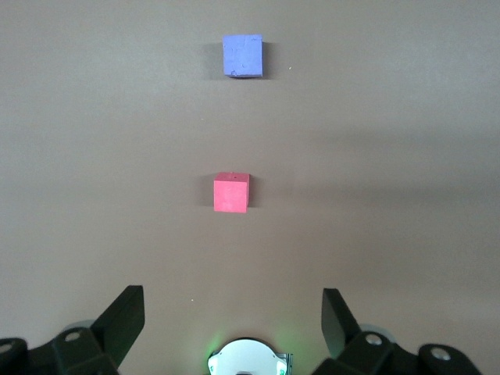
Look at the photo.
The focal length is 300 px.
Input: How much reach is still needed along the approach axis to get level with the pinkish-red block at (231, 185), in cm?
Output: about 38.2 centimetres
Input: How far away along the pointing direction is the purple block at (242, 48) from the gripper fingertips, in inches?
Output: about 13.1 inches
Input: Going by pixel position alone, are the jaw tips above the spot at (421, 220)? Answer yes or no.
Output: no
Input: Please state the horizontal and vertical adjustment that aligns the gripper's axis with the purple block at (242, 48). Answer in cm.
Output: 0.6 centimetres left and 25.7 centimetres up
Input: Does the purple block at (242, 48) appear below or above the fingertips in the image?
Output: above
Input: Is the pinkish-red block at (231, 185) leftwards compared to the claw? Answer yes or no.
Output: yes
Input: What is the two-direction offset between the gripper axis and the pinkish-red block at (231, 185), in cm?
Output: 2.7 centimetres left and 3.8 centimetres up
